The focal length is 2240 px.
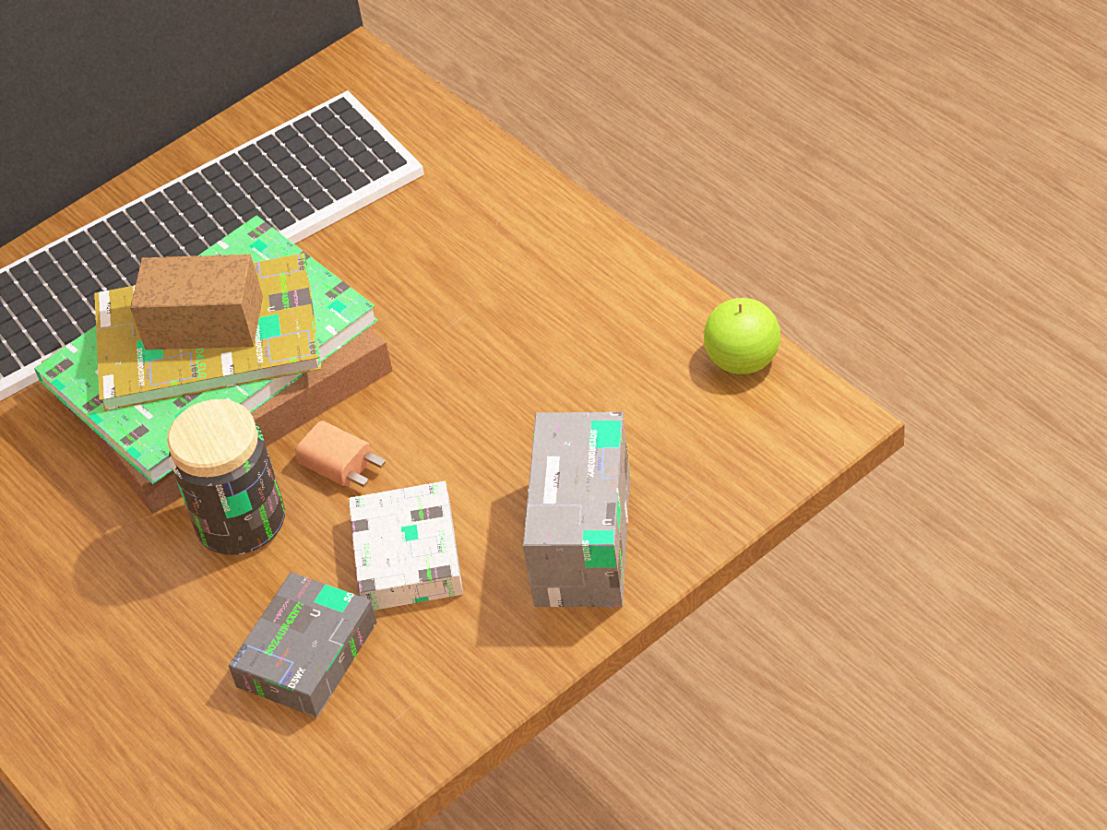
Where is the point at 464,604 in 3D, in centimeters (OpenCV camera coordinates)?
(-6.7, 14.2, 167.3)

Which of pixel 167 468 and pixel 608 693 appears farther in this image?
pixel 608 693

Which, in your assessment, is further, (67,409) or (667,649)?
(667,649)

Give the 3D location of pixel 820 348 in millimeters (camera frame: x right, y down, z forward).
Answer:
(311, -78, 2609)

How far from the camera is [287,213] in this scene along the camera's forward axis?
1.941 metres

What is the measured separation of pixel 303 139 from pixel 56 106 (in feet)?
0.712

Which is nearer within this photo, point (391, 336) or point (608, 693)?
point (391, 336)

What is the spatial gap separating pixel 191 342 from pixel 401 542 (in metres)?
0.246

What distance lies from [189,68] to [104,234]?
0.613 feet

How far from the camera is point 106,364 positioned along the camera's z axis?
177.5 cm

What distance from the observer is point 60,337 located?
1872 mm

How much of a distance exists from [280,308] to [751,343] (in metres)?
0.377

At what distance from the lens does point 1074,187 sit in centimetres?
273.5

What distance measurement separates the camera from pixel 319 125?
2014mm

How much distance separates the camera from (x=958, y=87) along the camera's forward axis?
9.423 ft

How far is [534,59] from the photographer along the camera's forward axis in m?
2.991

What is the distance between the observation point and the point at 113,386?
175.8 centimetres
